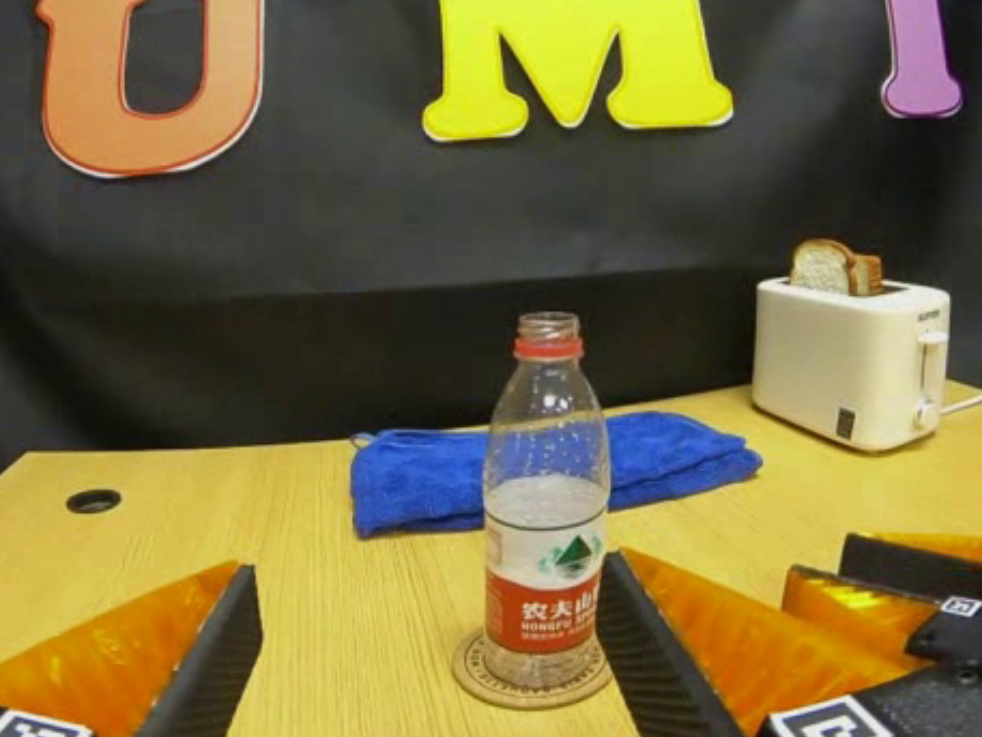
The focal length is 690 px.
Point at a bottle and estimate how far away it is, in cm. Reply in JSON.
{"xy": [546, 443], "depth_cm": 25.3}
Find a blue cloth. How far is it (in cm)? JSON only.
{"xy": [669, 454], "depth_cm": 51.1}
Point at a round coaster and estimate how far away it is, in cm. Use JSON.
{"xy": [480, 680], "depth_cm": 27.3}
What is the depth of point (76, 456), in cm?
63.1
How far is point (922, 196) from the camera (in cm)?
69.6
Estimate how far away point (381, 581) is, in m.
0.38
